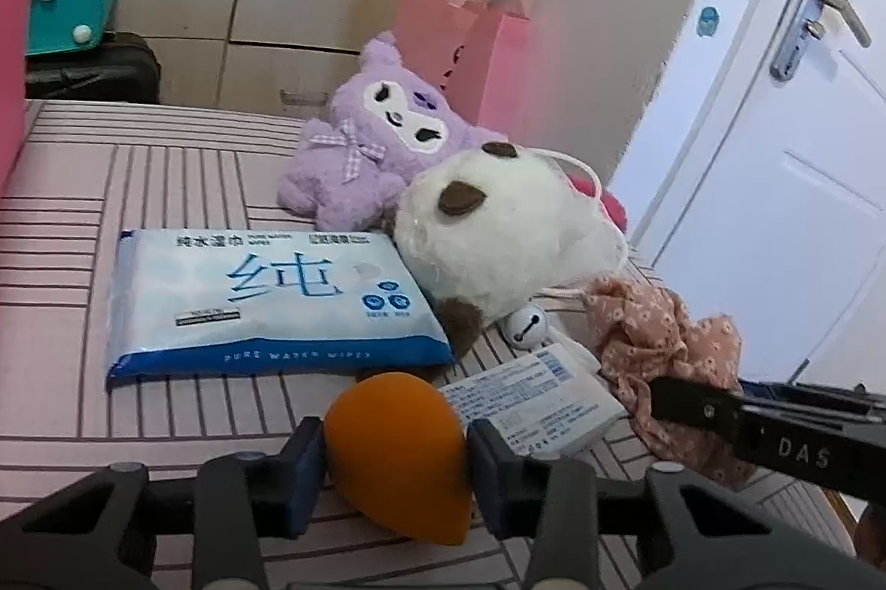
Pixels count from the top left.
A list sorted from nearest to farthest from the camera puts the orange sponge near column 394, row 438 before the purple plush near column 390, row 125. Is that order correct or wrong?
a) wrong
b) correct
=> b) correct
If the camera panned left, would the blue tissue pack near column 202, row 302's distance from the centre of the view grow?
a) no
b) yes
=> a) no
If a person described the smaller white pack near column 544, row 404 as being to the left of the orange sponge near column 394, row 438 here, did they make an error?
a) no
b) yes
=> b) yes
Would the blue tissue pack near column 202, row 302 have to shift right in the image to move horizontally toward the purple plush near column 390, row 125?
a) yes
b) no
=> a) yes
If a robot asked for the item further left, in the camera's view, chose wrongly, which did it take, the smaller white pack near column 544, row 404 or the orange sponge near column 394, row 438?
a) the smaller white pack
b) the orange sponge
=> a) the smaller white pack
